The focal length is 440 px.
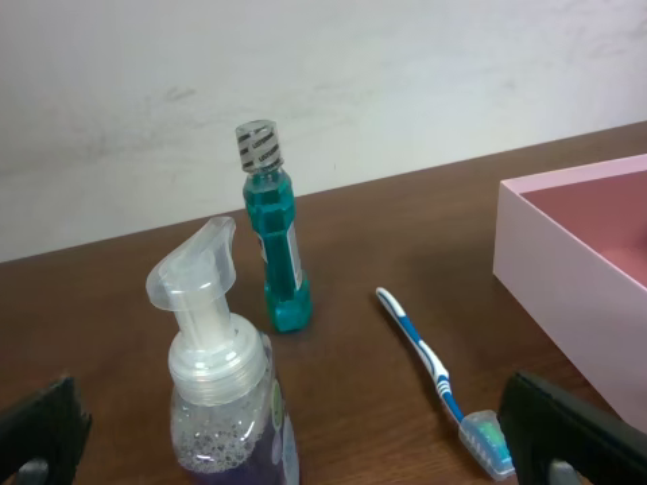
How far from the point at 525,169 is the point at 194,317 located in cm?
56.7

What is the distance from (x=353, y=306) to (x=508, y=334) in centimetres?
12.8

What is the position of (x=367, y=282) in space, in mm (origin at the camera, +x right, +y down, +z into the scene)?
(42, 38, 428)

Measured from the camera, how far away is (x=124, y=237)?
23.53 inches

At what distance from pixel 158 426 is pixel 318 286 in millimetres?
192

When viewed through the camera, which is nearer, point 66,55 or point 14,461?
point 14,461

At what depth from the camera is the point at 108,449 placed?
0.295m

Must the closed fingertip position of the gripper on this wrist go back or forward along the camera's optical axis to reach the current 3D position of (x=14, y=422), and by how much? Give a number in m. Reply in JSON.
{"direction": "back", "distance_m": 0.025}

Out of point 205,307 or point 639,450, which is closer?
point 639,450

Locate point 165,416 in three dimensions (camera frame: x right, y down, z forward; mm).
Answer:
(-117, 129, 315)

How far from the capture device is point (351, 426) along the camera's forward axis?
292 mm

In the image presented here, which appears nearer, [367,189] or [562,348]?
[562,348]

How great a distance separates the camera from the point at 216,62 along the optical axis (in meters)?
0.534

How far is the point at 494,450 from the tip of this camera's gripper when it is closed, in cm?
20.5

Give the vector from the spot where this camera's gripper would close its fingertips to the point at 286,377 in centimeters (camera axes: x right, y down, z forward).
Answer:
(-2.2, 7.0, 24.0)

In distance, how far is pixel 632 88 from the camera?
68.1 cm

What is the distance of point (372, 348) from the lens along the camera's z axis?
0.351 metres

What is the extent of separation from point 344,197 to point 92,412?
40.3 cm

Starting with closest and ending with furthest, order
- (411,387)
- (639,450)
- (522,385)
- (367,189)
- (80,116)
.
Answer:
1. (639,450)
2. (522,385)
3. (411,387)
4. (80,116)
5. (367,189)

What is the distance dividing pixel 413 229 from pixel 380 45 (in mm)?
250

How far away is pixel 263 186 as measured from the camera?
1.061ft

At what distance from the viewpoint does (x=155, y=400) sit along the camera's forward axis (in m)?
0.329

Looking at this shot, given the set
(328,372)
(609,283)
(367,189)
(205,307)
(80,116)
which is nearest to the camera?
(205,307)

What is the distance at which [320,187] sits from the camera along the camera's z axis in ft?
2.113

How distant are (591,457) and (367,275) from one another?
36.8cm

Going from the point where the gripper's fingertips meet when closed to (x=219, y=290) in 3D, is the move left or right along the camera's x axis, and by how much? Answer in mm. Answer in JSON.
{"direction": "left", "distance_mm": 34}

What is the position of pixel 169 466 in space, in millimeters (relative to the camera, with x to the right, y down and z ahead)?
(-101, 147, 279)
